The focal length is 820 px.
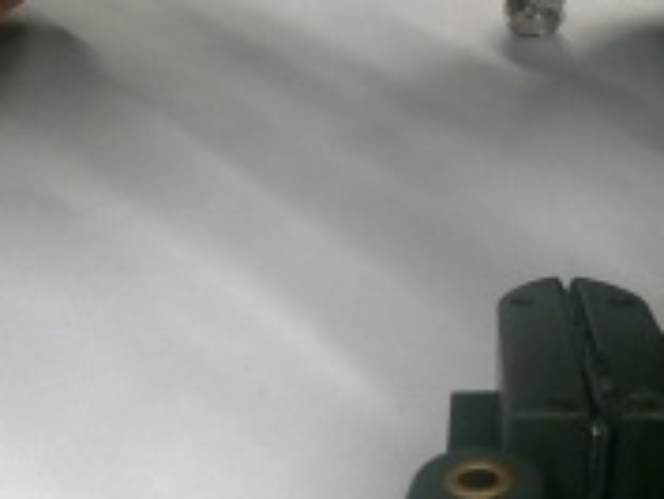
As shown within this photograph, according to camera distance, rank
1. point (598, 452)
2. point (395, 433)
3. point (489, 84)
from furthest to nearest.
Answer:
point (489, 84), point (395, 433), point (598, 452)

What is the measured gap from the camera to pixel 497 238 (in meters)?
0.14

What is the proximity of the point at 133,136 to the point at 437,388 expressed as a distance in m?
0.09

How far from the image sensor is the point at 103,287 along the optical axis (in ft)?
0.50

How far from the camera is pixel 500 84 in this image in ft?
0.54

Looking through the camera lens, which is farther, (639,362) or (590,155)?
(590,155)

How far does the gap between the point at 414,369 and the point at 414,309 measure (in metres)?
0.01

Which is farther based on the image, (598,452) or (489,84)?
(489,84)

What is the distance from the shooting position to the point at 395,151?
159 millimetres

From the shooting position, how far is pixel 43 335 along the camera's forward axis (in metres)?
0.15

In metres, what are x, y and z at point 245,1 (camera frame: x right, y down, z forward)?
(-0.018, -0.057, 0.198)

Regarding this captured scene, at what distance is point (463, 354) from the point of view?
0.420 feet

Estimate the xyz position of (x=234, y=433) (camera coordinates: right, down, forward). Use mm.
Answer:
(-14, 28, 129)

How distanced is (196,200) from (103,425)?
0.05m

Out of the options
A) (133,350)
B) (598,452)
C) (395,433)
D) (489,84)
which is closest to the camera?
(598,452)

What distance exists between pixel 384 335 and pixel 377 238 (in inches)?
0.82

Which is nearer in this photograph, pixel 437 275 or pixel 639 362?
pixel 639 362

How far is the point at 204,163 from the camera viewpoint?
16.8cm

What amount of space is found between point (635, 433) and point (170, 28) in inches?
6.27

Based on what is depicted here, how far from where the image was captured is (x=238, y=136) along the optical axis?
0.17 metres

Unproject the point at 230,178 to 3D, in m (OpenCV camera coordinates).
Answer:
(-0.018, -0.013, 0.164)

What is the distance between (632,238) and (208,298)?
0.242 feet

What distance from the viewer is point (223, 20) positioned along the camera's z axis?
19.5cm
